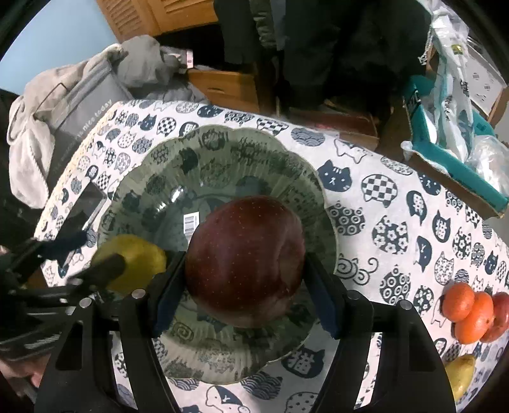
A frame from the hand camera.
- estimated depth of the dark red apple seen at (244, 257) (mm): 85
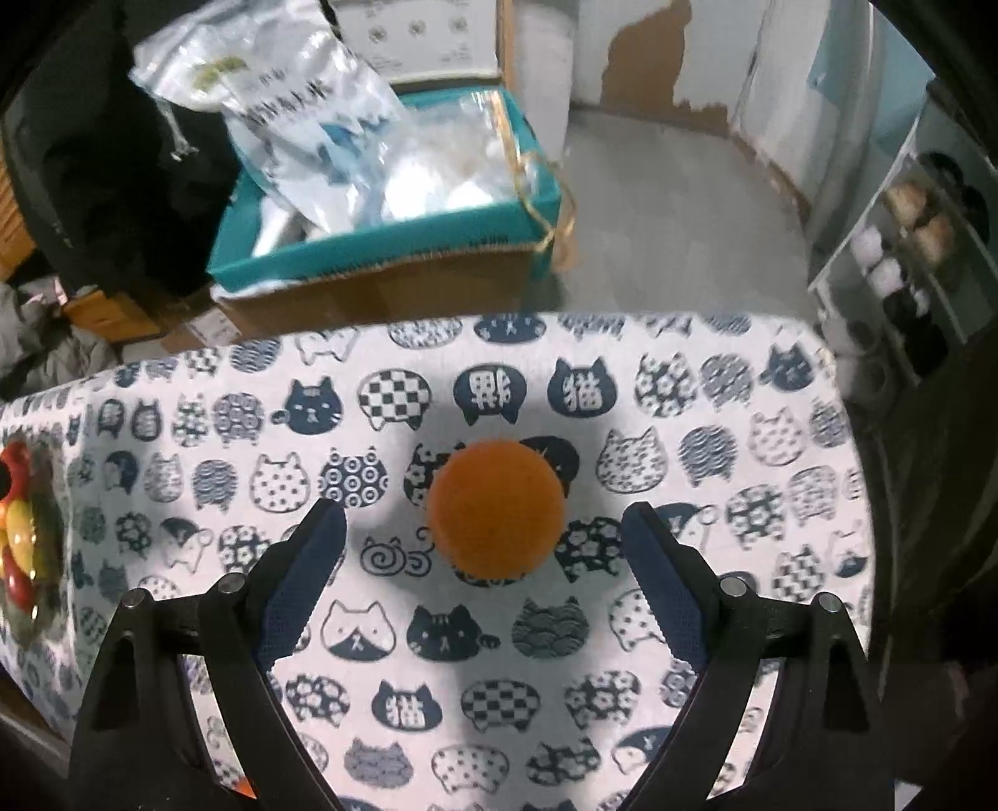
- estimated depth of the teal box (mm): 317
